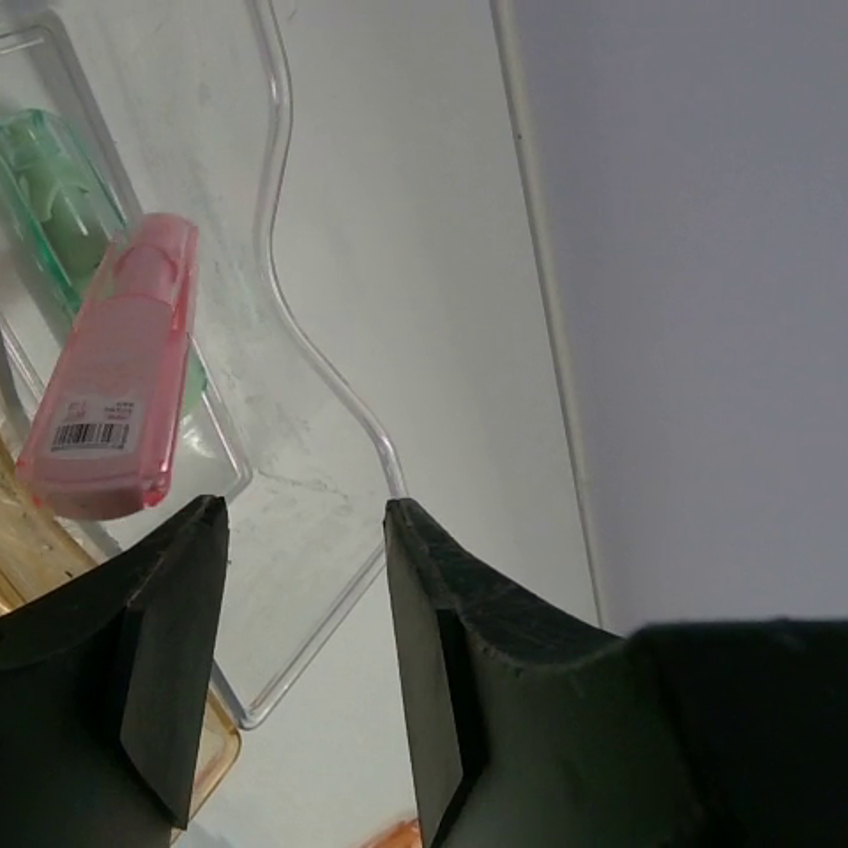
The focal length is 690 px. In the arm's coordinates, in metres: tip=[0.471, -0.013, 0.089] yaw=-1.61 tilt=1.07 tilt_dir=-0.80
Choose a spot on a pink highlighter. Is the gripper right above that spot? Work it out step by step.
Pink highlighter: at (117, 371)
Where the gripper would land: (108, 460)
Offset right in the image: about -0.037 m
Offset up in the image: about 0.034 m
Image right, in the arm's axes = (cos(yaw), sin(yaw)) = (cos(-1.61), sin(-1.61)) = (-0.039, -0.999)
Image up, in the arm's axes = (-sin(yaw), cos(yaw)) = (0.999, -0.039)
Move = offset right * image right + offset up * image up = -0.037 * (-0.039, -0.999) + 0.034 * (0.999, -0.039) = (0.035, 0.036) m
Goal = tip + move = (0.471, -0.013) + (0.035, 0.036) = (0.506, 0.023) m
Distance to move = sqrt(0.035^2 + 0.036^2) = 0.050 m
Lined up (within 0.02 m)? 0.050 >= 0.02, so no
